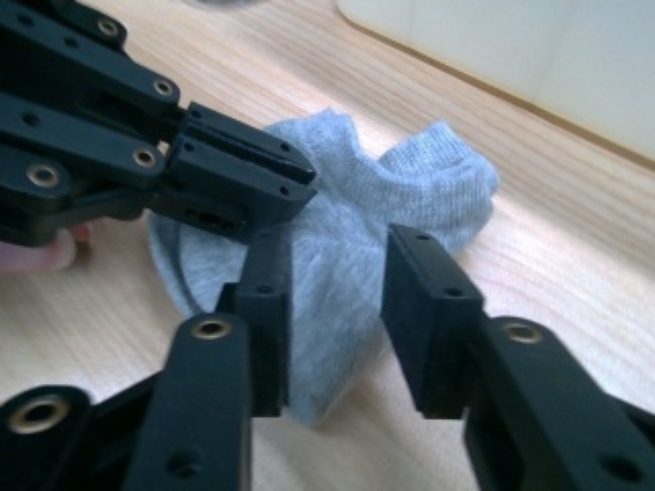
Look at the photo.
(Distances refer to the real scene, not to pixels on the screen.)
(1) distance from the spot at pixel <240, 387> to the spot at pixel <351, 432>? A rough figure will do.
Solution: 70 mm
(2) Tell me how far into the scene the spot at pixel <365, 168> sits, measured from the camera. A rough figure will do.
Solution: 113 mm
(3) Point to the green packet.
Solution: This photo doesn't show any green packet.
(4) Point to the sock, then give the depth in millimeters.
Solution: <381, 185>, 114 mm
